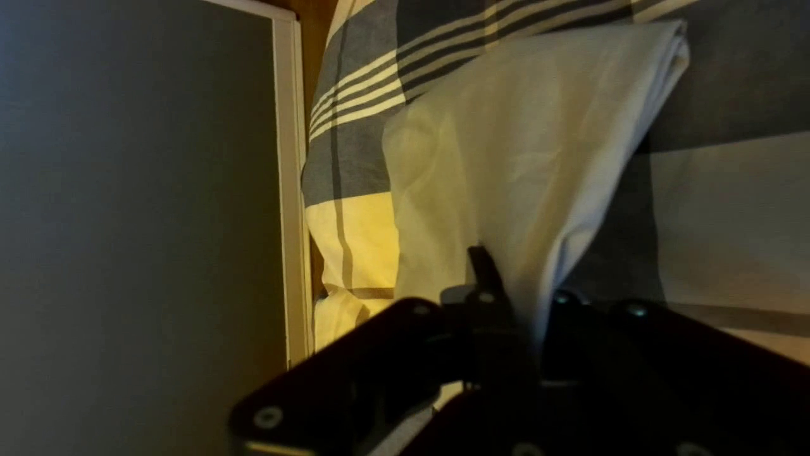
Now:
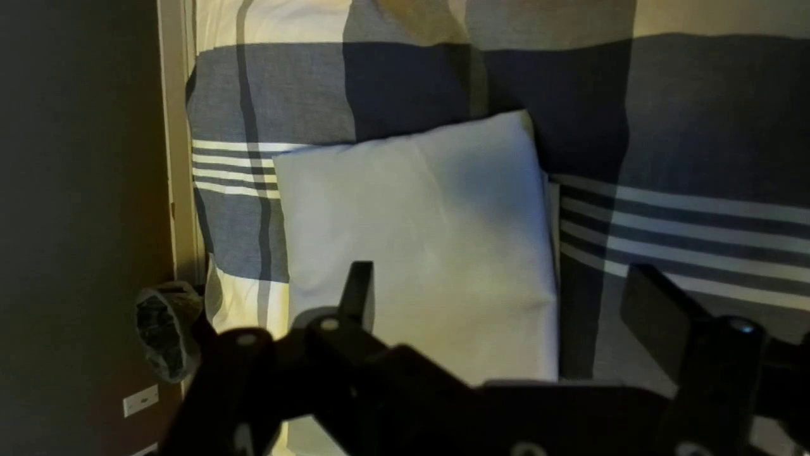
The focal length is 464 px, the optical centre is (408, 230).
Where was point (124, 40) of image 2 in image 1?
[251, 225]
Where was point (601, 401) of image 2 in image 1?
on the gripper
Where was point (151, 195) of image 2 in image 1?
[269, 353]
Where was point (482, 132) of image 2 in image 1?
out of view
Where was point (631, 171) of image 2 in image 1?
out of view
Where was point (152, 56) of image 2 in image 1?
[272, 234]
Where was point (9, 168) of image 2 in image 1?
[160, 346]
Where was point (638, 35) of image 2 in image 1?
out of view
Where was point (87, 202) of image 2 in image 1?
[217, 367]
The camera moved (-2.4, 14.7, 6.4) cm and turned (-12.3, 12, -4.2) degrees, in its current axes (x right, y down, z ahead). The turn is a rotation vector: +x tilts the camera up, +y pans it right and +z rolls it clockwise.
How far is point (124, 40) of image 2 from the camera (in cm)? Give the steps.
Same point in image 1: (251, 225)
Lens distortion: small
Corrected for the turn = (251, 225) rotated by (12.3, -12, 4.2) degrees = (130, 100)
Parallax in y = 100 − 40 = 60 px
Pixels from centre = 100 − 230 = -130 px
Depth = (focal length × move down − pixels from centre × move ahead) / parallax = (464 × 14.7 − (-130) × 6.4) / 60 = (6820.8 − (-832)) / 60 = 7652.8 / 60 = 127.5 cm
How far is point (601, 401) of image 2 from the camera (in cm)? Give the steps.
Same point in image 1: it moves with the camera, so can't triangulate
Estimated depth ≈ 9.1 cm
